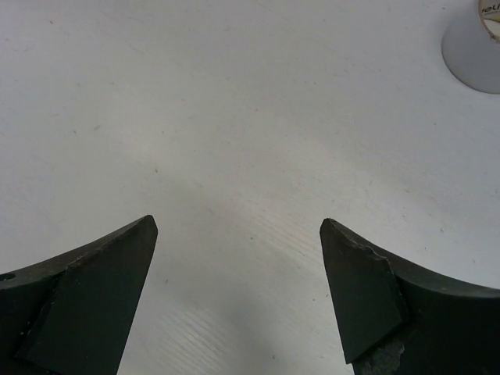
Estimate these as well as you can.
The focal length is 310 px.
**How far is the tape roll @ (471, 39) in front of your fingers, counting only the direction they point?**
~17.2 cm

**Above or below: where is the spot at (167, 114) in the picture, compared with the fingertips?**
above

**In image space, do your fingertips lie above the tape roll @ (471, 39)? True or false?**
false

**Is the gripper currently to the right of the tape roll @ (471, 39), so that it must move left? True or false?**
false

